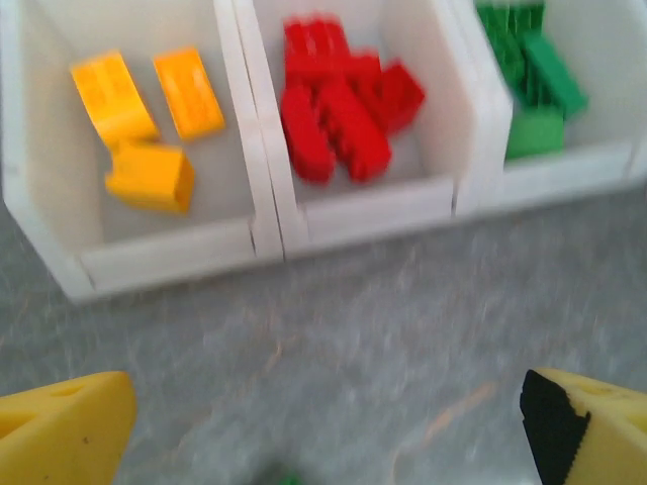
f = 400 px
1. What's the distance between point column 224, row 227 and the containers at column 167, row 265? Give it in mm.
39
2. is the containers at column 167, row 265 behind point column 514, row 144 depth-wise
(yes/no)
no
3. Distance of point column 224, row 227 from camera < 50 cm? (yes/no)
yes
